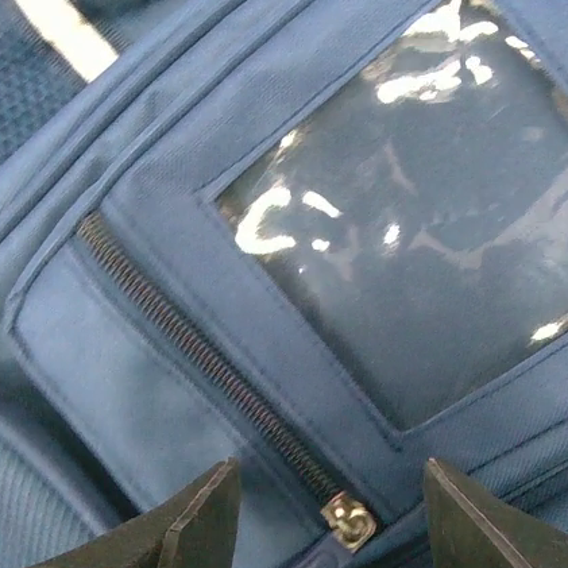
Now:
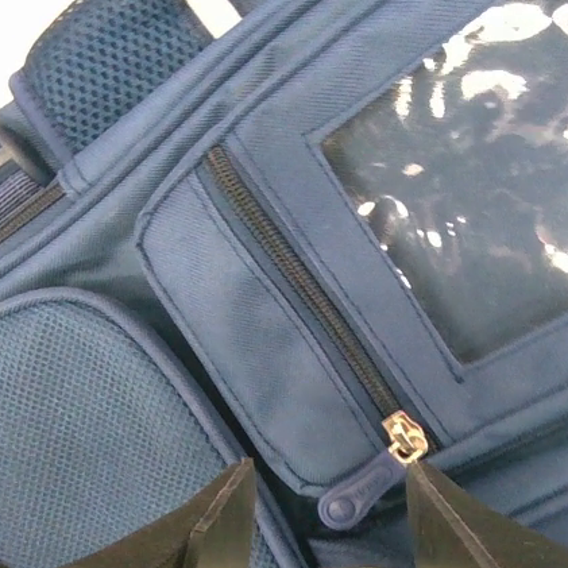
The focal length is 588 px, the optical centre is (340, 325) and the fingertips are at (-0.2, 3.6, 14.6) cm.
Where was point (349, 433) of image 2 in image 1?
[281, 521]
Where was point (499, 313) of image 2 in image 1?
[435, 375]
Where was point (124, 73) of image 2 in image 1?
out of view
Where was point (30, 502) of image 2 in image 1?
out of view
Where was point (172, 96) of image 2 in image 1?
[39, 154]
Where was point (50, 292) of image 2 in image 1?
out of view
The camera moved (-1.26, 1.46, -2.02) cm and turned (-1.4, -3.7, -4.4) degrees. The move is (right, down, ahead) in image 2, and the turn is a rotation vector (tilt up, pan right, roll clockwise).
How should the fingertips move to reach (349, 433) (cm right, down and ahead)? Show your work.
Match in image 1: (281, 521)
Lens distortion: small
Corrected for the turn = (281, 521) rotated by (1.4, 3.7, 4.4) degrees = (305, 501)
Parallax in y = 501 - 433 = 68 px
Pixels from centre = 501 - 325 = 176 px
Depth = (focal length * move down - pixels from centre * move ahead) / parallax = (588 * 1.46 - 176 * (-2.02)) / 68 = (858.48 - (-355.52)) / 68 = 1214 / 68 = 17.9 cm
Right of the camera = (x - centre x) * depth / focal length = (349 - 340) * 17.9 / 588 = 0.3 cm
Down from the camera = (y - centre y) * depth / focal length = (433 - 325) * 17.9 / 588 = 3.3 cm
From the fingertips = (right, down, depth) - fingertips = (0.3, 3.3, 17.9) - (-0.2, 3.6, 14.6) = (0.5, -0.3, 3.3) cm
Would closing now pinch that exact spot? no
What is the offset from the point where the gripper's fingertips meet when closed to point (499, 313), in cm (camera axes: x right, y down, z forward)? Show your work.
Match in image 1: (435, 375)
Lens distortion: small
Corrected for the turn = (435, 375) rotated by (1.4, 3.7, 4.4) degrees = (471, 370)
Parallax in y = 370 - 313 = 57 px
Pixels from centre = 370 - 325 = 45 px
Depth = (focal length * move down - pixels from centre * move ahead) / parallax = (588 * 1.46 - 45 * (-2.02)) / 57 = (858.48 - (-90.9)) / 57 = 949.38 / 57 = 16.7 cm
Right of the camera = (x - centre x) * depth / focal length = (499 - 340) * 16.7 / 588 = 4.5 cm
Down from the camera = (y - centre y) * depth / focal length = (313 - 325) * 16.7 / 588 = -0.3 cm
From the fingertips = (right, down, depth) - fingertips = (4.5, -0.3, 16.7) - (-0.2, 3.6, 14.6) = (4.7, -3.9, 2.1) cm
Would closing now pinch that exact spot? no
